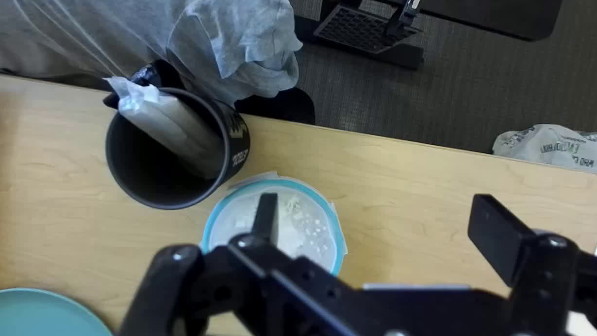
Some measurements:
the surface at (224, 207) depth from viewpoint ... 403 millimetres
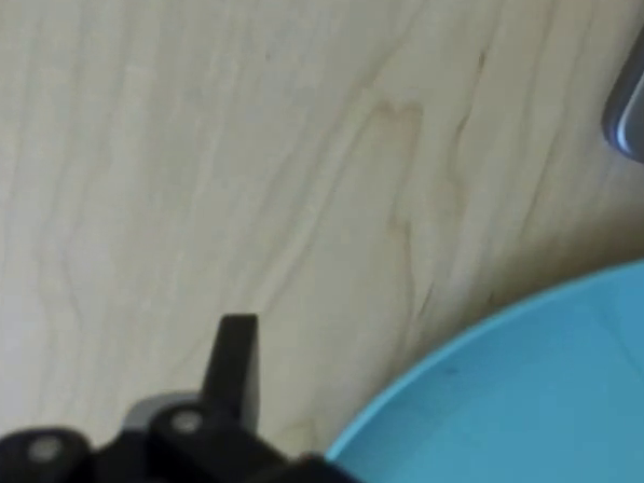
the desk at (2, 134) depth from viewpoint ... 192 millimetres
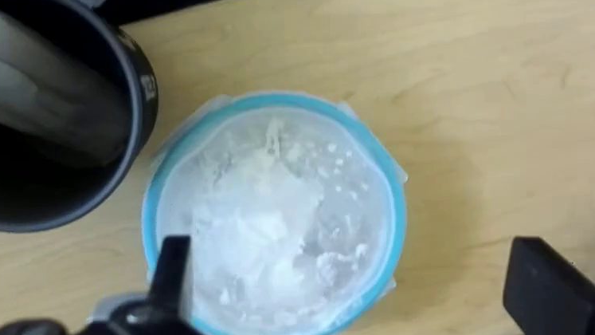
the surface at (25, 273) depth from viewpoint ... 404 millimetres
